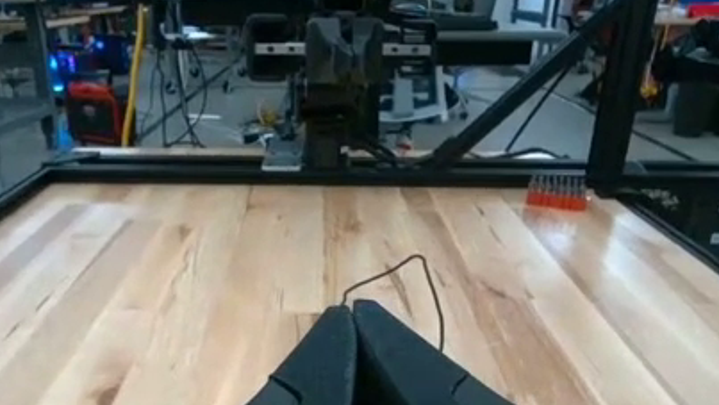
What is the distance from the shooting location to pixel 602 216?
68.9cm

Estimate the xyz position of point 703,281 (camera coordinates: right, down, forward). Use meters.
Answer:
(0.307, 0.071, 0.543)

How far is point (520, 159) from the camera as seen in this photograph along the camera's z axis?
0.794 m

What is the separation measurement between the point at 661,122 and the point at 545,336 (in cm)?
387.6

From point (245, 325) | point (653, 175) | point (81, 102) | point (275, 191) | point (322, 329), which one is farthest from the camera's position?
point (81, 102)

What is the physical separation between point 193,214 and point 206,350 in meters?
0.257

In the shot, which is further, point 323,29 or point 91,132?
point 91,132

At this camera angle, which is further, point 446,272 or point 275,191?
point 275,191

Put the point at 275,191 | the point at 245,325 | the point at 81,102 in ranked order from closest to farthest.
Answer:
1. the point at 245,325
2. the point at 275,191
3. the point at 81,102

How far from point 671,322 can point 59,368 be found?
46.5cm

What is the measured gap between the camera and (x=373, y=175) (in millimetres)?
744

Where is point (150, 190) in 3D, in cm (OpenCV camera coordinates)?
(-26.3, -1.6, 70.7)

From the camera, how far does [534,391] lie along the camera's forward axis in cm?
38.6

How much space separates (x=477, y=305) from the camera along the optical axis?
0.480 metres

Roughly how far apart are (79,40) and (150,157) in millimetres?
3160

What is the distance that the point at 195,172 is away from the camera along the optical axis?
2.412 feet

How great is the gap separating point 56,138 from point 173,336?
10.672ft

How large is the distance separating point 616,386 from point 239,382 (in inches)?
9.93

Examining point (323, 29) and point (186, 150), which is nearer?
point (323, 29)

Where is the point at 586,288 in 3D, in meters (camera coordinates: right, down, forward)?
(0.194, 0.075, 0.515)

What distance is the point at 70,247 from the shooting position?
0.554m

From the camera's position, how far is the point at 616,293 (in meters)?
0.511

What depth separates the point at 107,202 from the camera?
2.185ft
